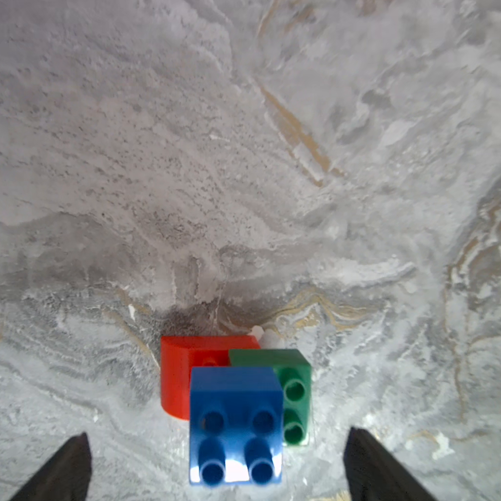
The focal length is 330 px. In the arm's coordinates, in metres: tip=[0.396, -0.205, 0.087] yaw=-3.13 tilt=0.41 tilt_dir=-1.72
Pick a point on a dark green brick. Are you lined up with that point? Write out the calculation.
Dark green brick: pixel (295, 391)
Going straight down, the gripper lands at: (215, 423)
Error right in the picture: about 0.033 m
Error up in the picture: about 0.000 m
Picture right, in the arm's axes = (cos(yaw), sin(yaw)) = (cos(-3.13), sin(-3.13)) = (-1.000, -0.012)
Picture up, in the arm's axes = (-sin(yaw), cos(yaw)) = (0.012, -1.000)
Move = error right * picture right + error up * picture up = 0.033 * (-1.000, -0.012) + 0.000 * (0.012, -1.000) = (-0.033, 0.000) m
Goal = tip + move = (0.396, -0.205) + (-0.033, 0.000) = (0.363, -0.205) m
Length of the move = sqrt((-0.033)^2 + 0.000^2) = 0.033 m
Lined up (within 0.02 m)? 0.033 >= 0.02, so no
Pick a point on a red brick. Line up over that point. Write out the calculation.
Red brick: pixel (176, 376)
Going straight down, the gripper lands at: (215, 423)
Error right in the picture: about -0.015 m
Error up in the picture: about -0.001 m
Picture right, in the arm's axes = (cos(yaw), sin(yaw)) = (cos(-3.13), sin(-3.13)) = (-1.000, -0.012)
Picture up, in the arm's axes = (-sin(yaw), cos(yaw)) = (0.012, -1.000)
Move = error right * picture right + error up * picture up = -0.015 * (-1.000, -0.012) + (-0.001) * (0.012, -1.000) = (0.015, 0.001) m
Goal = tip + move = (0.396, -0.205) + (0.015, 0.001) = (0.411, -0.204) m
Length of the move = sqrt(0.015^2 + 0.001^2) = 0.015 m
Lined up to begin with (within 0.02 m)? 0.015 < 0.02, so yes
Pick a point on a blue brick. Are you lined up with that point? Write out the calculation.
Blue brick: pixel (235, 426)
Going straight down, the gripper lands at: (215, 423)
Error right in the picture: about 0.007 m
Error up in the picture: about -0.002 m
Picture right, in the arm's axes = (cos(yaw), sin(yaw)) = (cos(-3.13), sin(-3.13)) = (-1.000, -0.012)
Picture up, in the arm's axes = (-sin(yaw), cos(yaw)) = (0.012, -1.000)
Move = error right * picture right + error up * picture up = 0.007 * (-1.000, -0.012) + (-0.002) * (0.012, -1.000) = (-0.007, 0.002) m
Goal = tip + move = (0.396, -0.205) + (-0.007, 0.002) = (0.389, -0.203) m
Length of the move = sqrt((-0.007)^2 + 0.002^2) = 0.007 m
Lined up (within 0.02 m)? 0.007 < 0.02, so yes
